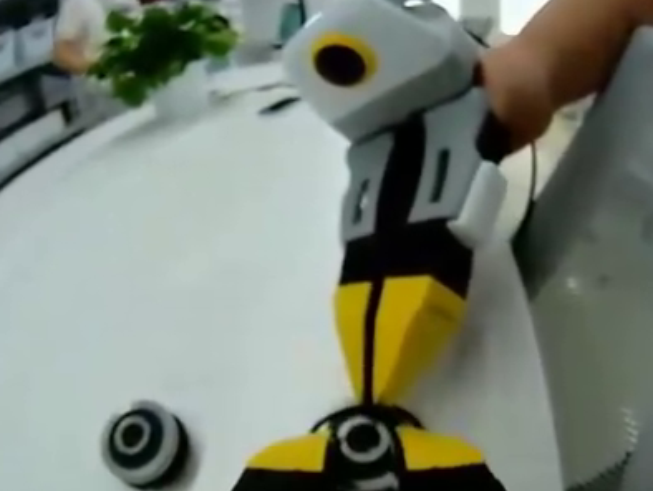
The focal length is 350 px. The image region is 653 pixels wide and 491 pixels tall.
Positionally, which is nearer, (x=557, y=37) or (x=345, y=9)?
(x=345, y=9)

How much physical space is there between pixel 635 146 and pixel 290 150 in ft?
1.227

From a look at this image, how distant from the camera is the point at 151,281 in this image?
24.4 centimetres

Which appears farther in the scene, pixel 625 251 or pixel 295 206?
pixel 295 206

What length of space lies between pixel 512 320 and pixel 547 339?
0.132 feet

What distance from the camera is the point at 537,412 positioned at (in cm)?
12.8

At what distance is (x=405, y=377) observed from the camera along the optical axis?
117 mm

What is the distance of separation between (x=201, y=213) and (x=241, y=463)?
245 millimetres

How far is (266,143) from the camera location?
0.472 m

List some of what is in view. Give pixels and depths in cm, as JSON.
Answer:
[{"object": "metal wheel", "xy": [363, 440], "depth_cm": 11.8}]

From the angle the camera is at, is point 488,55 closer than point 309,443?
No

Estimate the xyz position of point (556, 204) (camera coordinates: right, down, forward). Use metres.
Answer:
(0.159, -0.031, 0.207)

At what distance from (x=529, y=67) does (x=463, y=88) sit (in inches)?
2.56

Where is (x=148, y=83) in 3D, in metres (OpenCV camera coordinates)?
(-0.395, -0.356, 0.645)

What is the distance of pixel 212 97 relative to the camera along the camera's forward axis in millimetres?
910

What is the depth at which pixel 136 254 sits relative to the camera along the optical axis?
27.9cm

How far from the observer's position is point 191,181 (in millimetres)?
395

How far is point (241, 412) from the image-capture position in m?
0.151
